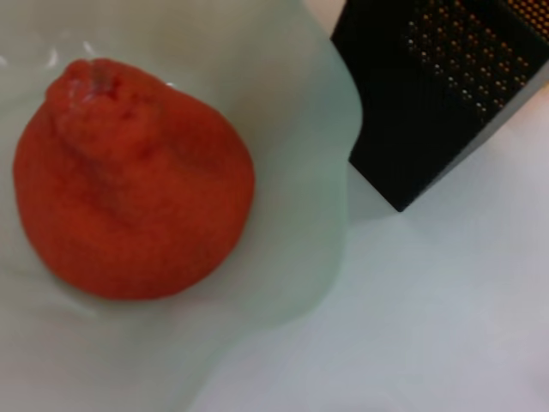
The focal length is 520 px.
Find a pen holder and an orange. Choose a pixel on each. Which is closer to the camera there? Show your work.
Pen holder: at (437, 86), depth ≈ 18.6 cm
Orange: at (129, 180), depth ≈ 16.1 cm
Depths: 16.1 < 18.6
Closer to the camera: orange
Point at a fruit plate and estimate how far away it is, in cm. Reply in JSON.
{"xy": [292, 103], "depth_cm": 21.1}
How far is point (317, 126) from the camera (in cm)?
20.4
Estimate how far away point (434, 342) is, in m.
0.23
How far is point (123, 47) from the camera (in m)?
0.25
